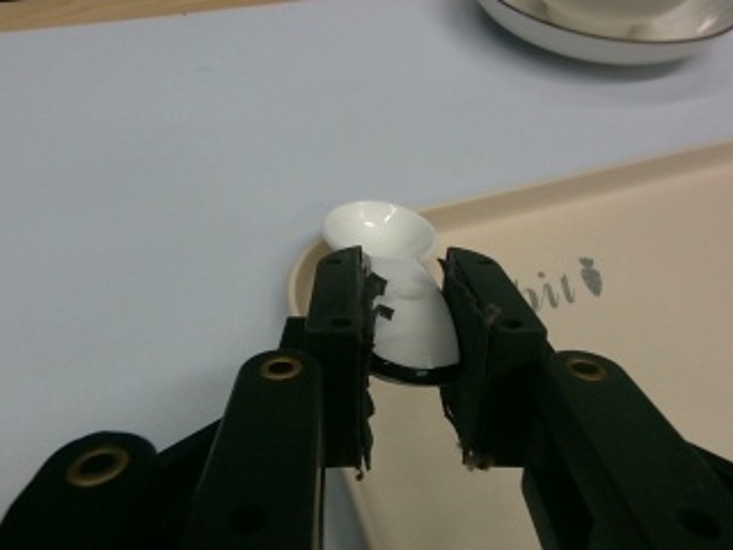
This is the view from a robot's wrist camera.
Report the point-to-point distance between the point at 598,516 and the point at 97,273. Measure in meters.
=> roughly 0.202 m
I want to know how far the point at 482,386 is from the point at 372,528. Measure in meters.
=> roughly 0.084 m
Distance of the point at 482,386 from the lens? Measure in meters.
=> roughly 0.081 m
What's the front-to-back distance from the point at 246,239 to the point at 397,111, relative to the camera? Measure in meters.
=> roughly 0.066 m
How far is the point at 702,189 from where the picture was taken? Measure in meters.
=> roughly 0.250 m
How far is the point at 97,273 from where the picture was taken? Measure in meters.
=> roughly 0.201 m
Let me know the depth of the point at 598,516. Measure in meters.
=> roughly 0.056 m
